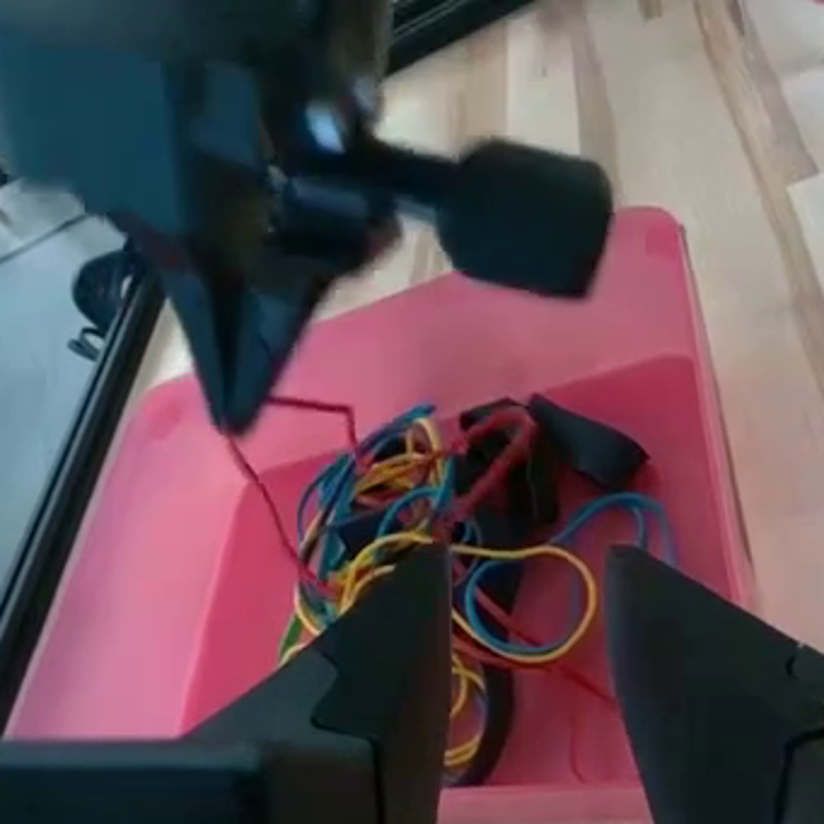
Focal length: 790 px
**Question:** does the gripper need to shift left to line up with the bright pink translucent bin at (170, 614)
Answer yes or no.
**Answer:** Yes

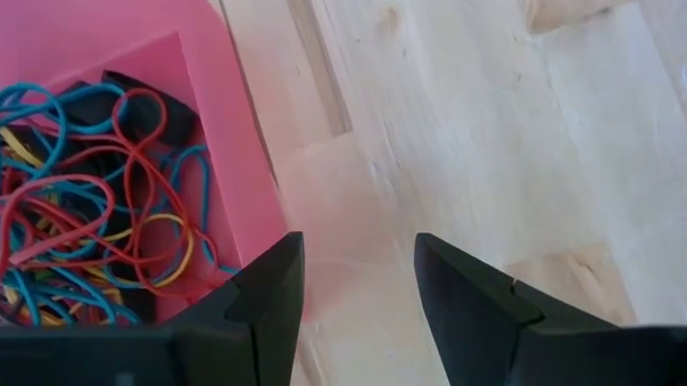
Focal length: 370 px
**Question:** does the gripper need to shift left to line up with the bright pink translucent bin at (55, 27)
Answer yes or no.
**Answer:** Yes

